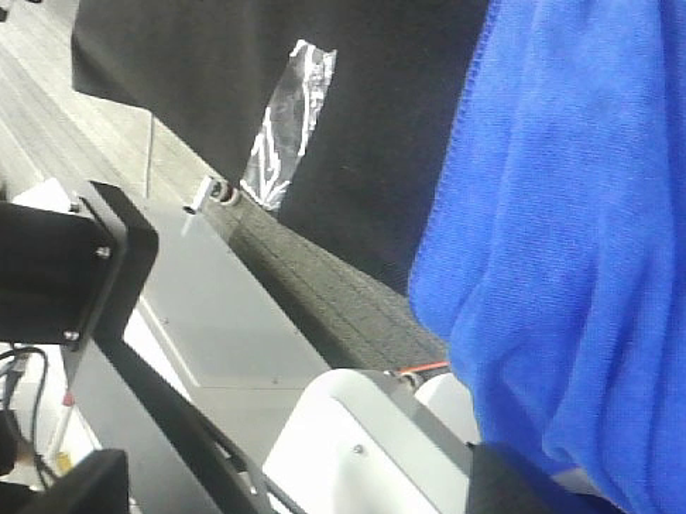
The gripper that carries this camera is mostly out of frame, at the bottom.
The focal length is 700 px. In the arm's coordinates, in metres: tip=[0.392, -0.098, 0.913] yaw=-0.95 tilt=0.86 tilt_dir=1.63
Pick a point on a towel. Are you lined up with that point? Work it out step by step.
Towel: pixel (604, 212)
Where the gripper would land if lowered straight down: (630, 427)
Error right in the image: about -0.008 m
Error up in the image: about 0.075 m
Image right, in the arm's axes = (cos(yaw), sin(yaw)) = (cos(-0.95), sin(-0.95)) = (0.582, -0.813)
Image up, in the arm's axes = (-sin(yaw), cos(yaw)) = (0.813, 0.582)
Move = error right * image right + error up * image up = -0.008 * (0.582, -0.813) + 0.075 * (0.813, 0.582) = (0.056, 0.050) m
Goal = tip + move = (0.392, -0.098) + (0.056, 0.050) = (0.448, -0.048) m
Distance to move = sqrt(0.056^2 + 0.050^2) = 0.075 m
Lined up (within 0.02 m)? 0.075 >= 0.02, so no
